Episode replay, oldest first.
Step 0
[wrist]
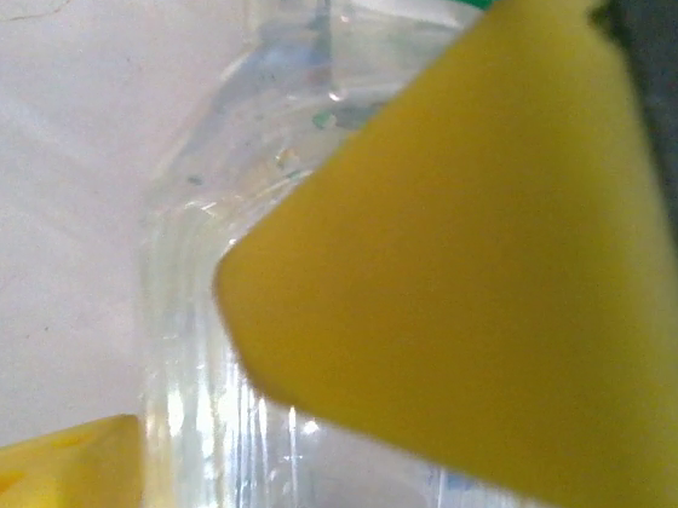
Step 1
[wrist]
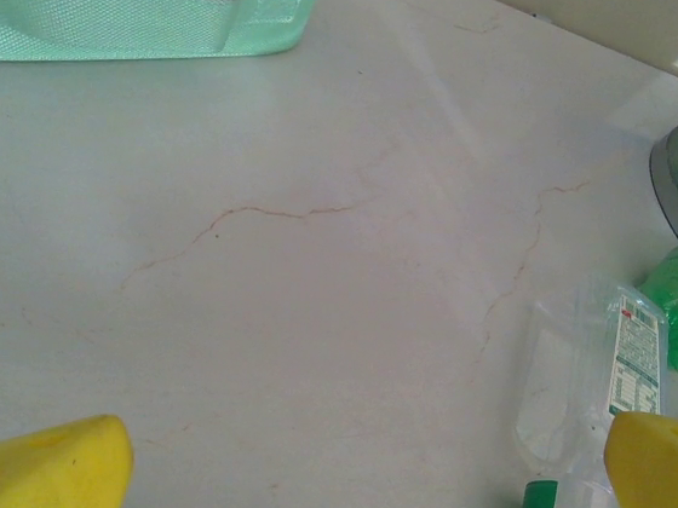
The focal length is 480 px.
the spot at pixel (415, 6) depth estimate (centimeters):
40.2
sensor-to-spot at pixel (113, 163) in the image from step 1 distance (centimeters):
22.9
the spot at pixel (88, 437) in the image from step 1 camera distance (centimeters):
8.4
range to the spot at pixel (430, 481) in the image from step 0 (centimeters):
26.7
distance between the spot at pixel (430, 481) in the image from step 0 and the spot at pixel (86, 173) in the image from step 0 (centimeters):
28.1
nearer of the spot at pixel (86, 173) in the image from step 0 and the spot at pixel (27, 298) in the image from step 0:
spot at pixel (27, 298) in the image from step 0
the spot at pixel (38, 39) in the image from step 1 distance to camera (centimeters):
21.8
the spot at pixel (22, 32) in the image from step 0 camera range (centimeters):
35.6
